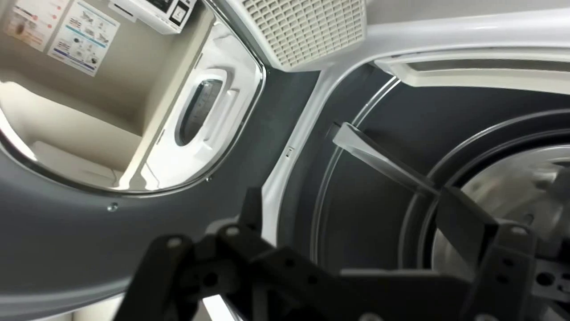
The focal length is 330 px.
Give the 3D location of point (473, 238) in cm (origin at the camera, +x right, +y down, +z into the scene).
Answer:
(7.4, 3.1, 13.0)

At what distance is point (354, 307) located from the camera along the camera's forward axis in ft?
0.24

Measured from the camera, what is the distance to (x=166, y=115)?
1245 mm

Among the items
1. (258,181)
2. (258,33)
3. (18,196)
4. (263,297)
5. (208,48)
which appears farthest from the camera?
(208,48)

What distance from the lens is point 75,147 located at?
275.5 cm

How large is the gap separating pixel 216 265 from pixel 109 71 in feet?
13.73

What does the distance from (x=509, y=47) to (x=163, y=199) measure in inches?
17.09

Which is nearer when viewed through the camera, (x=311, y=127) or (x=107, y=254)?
(x=107, y=254)

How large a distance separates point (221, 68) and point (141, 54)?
3.45 m

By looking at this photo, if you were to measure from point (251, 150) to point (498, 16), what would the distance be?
1.176 feet

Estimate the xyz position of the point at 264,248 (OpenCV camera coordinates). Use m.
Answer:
(-0.007, 0.027, 0.103)

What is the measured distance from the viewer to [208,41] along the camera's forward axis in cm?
118.2

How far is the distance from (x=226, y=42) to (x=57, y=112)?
238.5cm

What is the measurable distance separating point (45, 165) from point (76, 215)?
0.06 m

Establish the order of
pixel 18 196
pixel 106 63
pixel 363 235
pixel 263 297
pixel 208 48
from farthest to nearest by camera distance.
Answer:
pixel 106 63 → pixel 208 48 → pixel 363 235 → pixel 18 196 → pixel 263 297

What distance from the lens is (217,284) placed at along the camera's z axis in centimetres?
11.6

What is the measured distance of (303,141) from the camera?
0.60 m

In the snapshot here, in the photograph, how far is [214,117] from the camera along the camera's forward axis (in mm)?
730

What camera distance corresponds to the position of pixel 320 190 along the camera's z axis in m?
0.68

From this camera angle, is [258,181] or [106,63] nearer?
[258,181]

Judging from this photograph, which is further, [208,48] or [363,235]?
[208,48]

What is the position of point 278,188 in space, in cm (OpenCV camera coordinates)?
(-1.7, 4.8, 57.7)

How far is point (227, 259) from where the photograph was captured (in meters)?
0.11
